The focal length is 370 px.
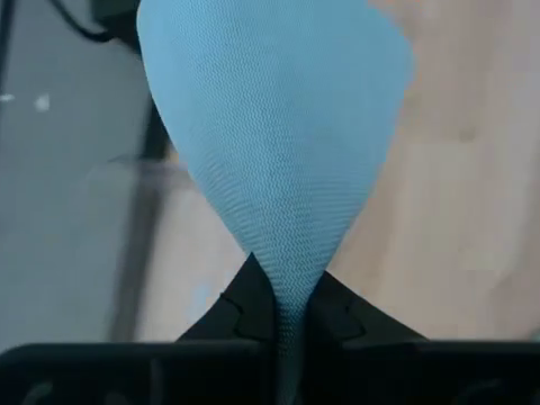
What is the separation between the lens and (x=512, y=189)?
0.296 metres

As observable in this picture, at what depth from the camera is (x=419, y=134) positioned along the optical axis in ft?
1.005

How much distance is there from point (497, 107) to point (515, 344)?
1.035 ft

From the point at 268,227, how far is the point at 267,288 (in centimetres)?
1.6

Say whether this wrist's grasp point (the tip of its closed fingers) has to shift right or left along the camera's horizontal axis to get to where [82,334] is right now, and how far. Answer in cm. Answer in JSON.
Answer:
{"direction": "left", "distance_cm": 19.9}

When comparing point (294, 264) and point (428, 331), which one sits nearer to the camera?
point (294, 264)

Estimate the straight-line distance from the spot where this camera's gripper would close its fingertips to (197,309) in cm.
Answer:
24.7

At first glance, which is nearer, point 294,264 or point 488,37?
point 294,264

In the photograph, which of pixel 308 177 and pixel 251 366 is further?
pixel 308 177

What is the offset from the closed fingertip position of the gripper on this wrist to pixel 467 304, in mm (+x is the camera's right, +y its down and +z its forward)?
(156, 62, 192)

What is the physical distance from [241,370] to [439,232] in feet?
0.995

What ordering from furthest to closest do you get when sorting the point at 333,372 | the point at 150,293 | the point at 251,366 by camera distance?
the point at 150,293
the point at 333,372
the point at 251,366

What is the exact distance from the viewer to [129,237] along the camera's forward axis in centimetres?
33.9

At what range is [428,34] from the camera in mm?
305

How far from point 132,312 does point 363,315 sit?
324 millimetres

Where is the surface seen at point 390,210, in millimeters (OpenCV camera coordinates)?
(100, 7, 310)

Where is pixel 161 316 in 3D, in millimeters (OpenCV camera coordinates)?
(-104, 109, 339)

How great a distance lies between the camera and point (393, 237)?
0.310 meters

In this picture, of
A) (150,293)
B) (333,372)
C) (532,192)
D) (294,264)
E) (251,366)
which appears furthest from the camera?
(150,293)

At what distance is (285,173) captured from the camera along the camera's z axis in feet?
0.306

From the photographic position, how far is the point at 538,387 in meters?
0.038

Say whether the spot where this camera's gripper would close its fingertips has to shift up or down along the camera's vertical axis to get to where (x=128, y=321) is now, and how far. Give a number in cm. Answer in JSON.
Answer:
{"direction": "down", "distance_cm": 9.5}

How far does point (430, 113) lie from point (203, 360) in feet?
1.034

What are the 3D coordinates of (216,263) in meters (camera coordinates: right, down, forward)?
(-0.049, 0.056, 0.331)

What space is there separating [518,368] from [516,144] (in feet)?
1.030

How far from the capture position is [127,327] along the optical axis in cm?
34.1

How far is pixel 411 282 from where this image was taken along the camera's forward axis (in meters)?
0.308
